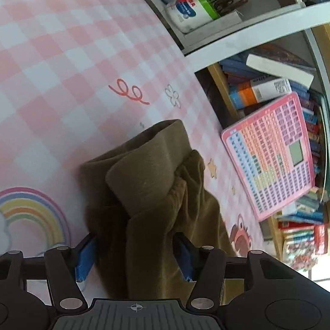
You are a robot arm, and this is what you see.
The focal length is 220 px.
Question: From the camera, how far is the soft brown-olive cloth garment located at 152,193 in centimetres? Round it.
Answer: 14

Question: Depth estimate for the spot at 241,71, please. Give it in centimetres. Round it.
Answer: 48

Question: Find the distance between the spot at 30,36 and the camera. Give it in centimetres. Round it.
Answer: 14

